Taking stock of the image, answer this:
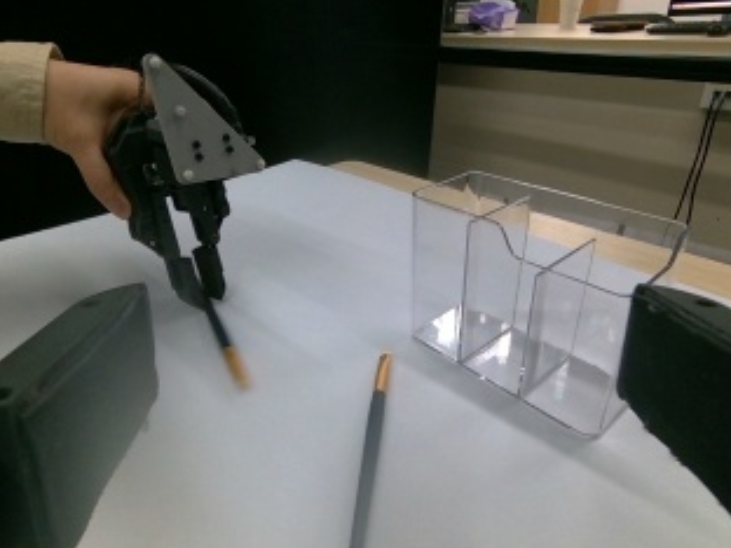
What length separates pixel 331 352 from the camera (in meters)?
0.326

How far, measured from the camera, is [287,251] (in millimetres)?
455

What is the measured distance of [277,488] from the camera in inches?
9.32

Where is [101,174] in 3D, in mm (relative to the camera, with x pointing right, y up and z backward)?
(-167, 63, -312)

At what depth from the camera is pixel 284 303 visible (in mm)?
379

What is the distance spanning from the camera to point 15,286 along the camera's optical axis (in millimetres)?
408

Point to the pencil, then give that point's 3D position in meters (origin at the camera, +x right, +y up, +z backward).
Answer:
(221,331), at (-0.098, -0.039, -0.342)

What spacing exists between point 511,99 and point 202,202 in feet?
4.792

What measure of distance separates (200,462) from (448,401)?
136 millimetres

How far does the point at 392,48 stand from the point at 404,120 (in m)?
0.197

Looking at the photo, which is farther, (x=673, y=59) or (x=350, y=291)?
(x=673, y=59)

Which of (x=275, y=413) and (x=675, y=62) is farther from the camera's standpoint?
(x=675, y=62)

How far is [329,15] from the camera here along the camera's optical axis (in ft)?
3.863

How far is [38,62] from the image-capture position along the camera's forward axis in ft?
0.979

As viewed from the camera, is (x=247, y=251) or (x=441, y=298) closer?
(x=441, y=298)

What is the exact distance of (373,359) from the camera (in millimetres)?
321

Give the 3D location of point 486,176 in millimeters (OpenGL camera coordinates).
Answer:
(73, 60, -316)

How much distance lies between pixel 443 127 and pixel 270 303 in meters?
1.585
